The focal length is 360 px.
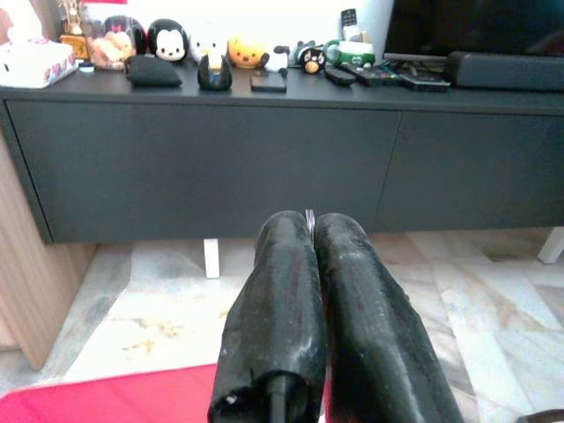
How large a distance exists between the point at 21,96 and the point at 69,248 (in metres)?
0.427

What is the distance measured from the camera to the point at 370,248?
0.075 m

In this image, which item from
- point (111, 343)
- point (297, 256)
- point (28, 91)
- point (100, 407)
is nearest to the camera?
point (297, 256)

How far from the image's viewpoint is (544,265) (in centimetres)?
120.0

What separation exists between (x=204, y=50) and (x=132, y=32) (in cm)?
16.8

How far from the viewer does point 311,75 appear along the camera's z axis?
897 millimetres

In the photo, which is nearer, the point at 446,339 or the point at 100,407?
the point at 100,407

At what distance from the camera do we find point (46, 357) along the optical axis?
794 millimetres

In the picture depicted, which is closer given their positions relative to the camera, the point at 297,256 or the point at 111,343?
the point at 297,256

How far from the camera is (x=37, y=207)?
2.413 ft

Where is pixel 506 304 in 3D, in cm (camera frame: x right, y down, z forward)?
(66.4, 28.3, 104.4)

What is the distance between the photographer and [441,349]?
90.1 cm

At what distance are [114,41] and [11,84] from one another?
0.819 ft

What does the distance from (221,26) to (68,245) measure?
0.682 metres

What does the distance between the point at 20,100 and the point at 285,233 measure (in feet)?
2.430

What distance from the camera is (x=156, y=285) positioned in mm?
1011

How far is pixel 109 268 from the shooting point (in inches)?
41.39

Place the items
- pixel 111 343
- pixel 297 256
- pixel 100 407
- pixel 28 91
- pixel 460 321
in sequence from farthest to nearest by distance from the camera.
1. pixel 460 321
2. pixel 111 343
3. pixel 28 91
4. pixel 100 407
5. pixel 297 256

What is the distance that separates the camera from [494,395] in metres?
0.808

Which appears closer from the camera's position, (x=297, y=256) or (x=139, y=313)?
(x=297, y=256)

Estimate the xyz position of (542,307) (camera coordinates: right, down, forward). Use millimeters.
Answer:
(768, 289, 1040)

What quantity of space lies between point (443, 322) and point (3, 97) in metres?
1.115

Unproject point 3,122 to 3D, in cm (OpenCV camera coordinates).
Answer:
(-50.1, -15.5, 63.8)
